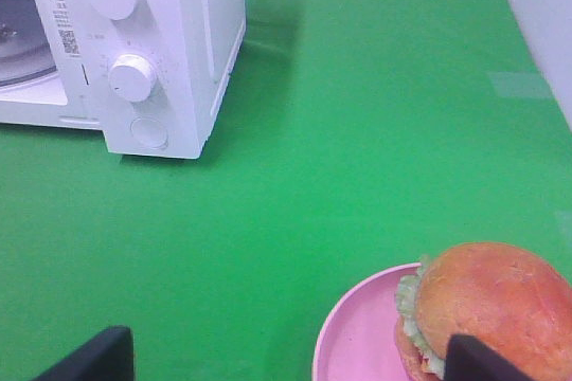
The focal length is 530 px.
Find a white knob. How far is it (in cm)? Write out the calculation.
Position in the image: (132, 78)
Endpoints: (122, 98), (142, 57)
Apparent size = sqrt((142 - 122)**2 + (98 - 57)**2) = 46 px
Real size ~ 4.0 cm
Depth = focal length * real size / apparent size = 530 * 4.0 / 46 = 46.1 cm
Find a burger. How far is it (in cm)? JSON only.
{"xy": [493, 291], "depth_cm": 32.4}
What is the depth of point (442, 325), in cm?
33.3
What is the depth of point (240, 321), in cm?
42.4
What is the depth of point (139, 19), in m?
0.42
